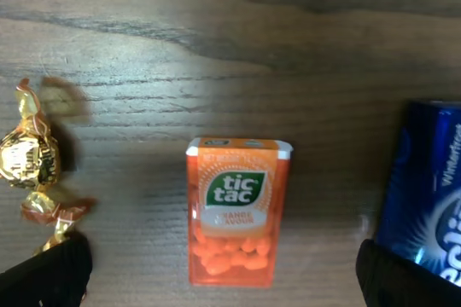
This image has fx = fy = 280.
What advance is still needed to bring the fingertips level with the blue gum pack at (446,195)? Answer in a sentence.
The along-axis distance from the fingertips to the blue gum pack at (446,195) works out to 0.013 metres.
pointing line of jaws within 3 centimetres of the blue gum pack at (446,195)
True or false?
False
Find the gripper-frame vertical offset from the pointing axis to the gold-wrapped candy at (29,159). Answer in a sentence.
In the gripper's own frame, the vertical correction needed to align with the gold-wrapped candy at (29,159) is 0.027 metres up.
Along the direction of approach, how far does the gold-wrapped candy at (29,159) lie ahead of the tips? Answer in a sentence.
The fingertips would draw even with the gold-wrapped candy at (29,159) after a forward move of 0.017 metres.
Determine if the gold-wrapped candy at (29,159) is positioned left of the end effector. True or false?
True
